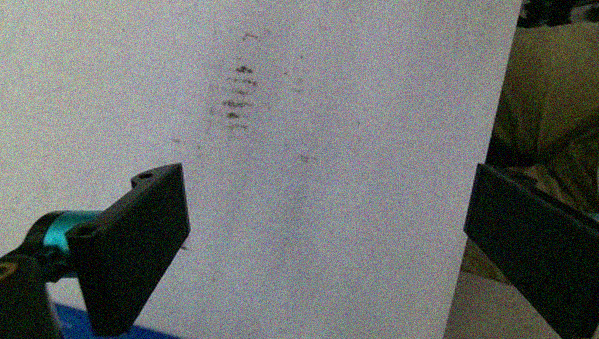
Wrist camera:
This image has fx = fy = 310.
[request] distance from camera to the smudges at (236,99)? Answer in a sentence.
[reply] In this image, the depth of the smudges at (236,99) is roughly 29.3cm.
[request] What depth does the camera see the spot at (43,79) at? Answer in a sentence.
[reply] The scene depth at the spot at (43,79) is 30.5cm.
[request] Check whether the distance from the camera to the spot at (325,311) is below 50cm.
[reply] yes
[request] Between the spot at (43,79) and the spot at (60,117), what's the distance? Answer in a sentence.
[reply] The distance separating the spot at (43,79) and the spot at (60,117) is roughly 4.3cm.
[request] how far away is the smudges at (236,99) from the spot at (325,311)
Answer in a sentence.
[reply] The straight-line distance between the spot at (325,311) and the smudges at (236,99) is 21.7cm.
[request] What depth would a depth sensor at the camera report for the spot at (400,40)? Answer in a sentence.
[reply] The camera is separated from the spot at (400,40) by 28.5cm.
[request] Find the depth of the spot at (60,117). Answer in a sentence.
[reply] The spot at (60,117) appears at a camera distance of 30.4cm.
